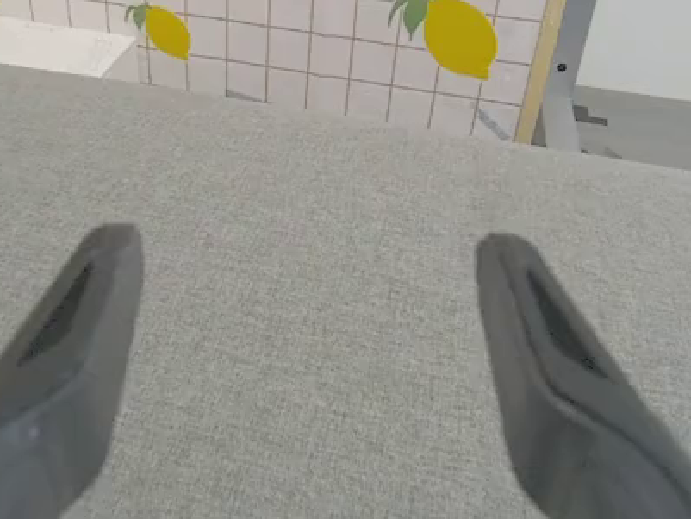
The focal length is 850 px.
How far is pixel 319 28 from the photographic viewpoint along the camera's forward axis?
0.933 m

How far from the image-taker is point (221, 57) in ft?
3.209

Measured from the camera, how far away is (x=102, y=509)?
0.809 ft

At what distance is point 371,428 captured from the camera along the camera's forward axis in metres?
0.280

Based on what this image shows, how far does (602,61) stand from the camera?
3.573ft

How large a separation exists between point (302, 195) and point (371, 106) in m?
0.610

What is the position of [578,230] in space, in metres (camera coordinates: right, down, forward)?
(0.100, -0.013, 0.381)

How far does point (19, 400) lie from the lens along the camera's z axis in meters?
0.080

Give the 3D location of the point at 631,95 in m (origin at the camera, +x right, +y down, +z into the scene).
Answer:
(0.367, -0.212, 1.115)

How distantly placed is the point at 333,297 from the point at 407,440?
6.9cm

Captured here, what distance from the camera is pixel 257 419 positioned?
0.277m

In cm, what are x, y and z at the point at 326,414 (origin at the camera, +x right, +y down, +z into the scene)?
(-0.7, 5.0, 28.1)

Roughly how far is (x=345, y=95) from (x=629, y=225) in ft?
2.015

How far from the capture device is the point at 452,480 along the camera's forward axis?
10.52 inches

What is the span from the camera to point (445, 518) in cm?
25.8

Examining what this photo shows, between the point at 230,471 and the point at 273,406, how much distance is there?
0.093 feet
